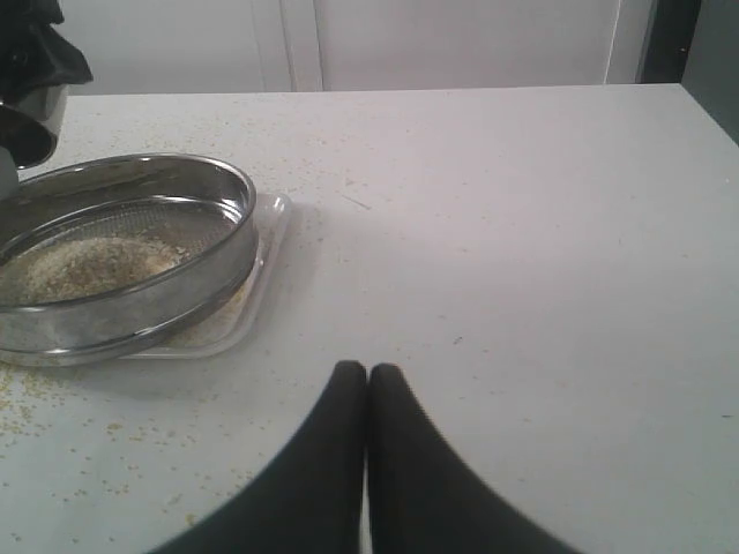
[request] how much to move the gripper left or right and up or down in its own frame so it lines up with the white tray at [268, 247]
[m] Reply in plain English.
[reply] Move 0.073 m to the left and 0.077 m down.
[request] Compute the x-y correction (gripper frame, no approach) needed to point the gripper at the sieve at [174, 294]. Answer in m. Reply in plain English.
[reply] The in-plane displacement from the gripper axis to the sieve at [174, 294] amounts to 0.113 m to the left and 0.071 m down.
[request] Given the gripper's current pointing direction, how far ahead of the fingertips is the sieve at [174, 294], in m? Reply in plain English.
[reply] Still 0.212 m.
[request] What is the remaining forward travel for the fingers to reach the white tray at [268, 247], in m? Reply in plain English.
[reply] 0.312 m more.
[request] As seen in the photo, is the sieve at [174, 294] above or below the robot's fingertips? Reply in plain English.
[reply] The sieve at [174, 294] appears above the robot's fingertips in the photo.
